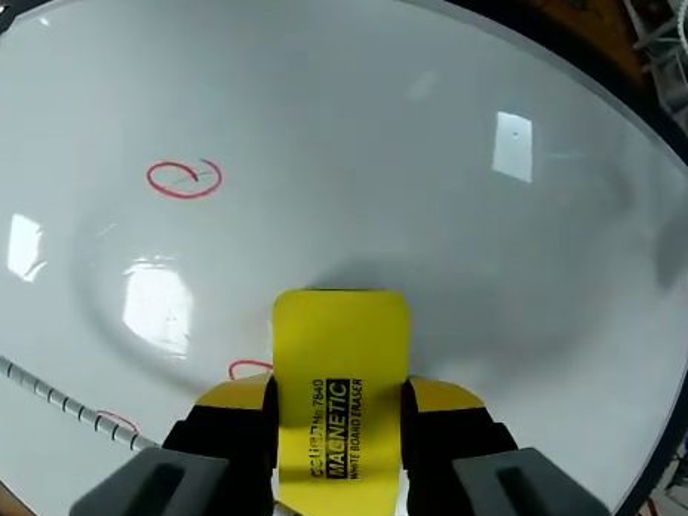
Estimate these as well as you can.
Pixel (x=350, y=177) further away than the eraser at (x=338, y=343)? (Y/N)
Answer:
Y
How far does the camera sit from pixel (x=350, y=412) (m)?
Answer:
Around 0.094 m
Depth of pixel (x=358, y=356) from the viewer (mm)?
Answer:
Around 97 mm
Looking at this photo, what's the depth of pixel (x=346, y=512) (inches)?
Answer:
Around 3.5 in
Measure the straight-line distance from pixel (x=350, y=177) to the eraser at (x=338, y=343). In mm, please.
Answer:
Around 78 mm
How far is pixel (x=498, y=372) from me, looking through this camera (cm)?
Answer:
Around 14.7 cm
